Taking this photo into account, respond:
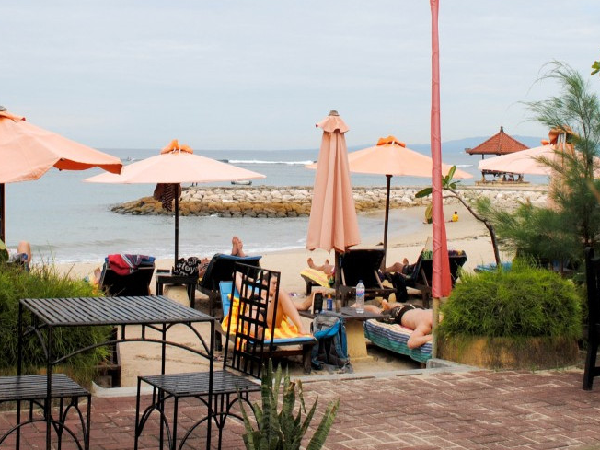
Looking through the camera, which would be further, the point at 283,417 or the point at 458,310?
the point at 458,310

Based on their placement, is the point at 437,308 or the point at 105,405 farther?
the point at 437,308

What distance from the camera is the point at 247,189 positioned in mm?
60180

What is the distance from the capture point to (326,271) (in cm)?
1205

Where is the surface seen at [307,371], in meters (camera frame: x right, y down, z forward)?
(0.07, 1.26, 7.39)

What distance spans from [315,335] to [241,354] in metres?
2.61

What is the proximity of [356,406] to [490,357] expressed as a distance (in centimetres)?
167

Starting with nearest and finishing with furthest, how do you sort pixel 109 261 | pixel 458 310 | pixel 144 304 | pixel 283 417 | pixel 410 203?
pixel 283 417 < pixel 144 304 < pixel 458 310 < pixel 109 261 < pixel 410 203

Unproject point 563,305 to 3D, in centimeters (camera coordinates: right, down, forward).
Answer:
(215, 65, 694)

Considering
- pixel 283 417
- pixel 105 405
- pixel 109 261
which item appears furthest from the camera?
pixel 109 261

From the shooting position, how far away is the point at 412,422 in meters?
5.09

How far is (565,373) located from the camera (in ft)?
21.9

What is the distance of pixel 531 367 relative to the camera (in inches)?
266

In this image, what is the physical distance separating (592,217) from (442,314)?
5.97ft

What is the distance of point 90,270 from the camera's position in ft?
55.7

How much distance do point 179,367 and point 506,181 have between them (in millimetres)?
54626

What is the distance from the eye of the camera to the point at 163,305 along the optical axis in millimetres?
4462

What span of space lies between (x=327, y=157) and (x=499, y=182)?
166ft

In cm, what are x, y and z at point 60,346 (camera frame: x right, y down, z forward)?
(-157, 79, 561)

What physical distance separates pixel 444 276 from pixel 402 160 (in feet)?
18.4

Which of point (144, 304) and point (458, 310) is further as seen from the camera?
point (458, 310)

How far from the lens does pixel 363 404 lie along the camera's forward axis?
18.3 feet

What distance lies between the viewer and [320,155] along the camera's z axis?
963 cm
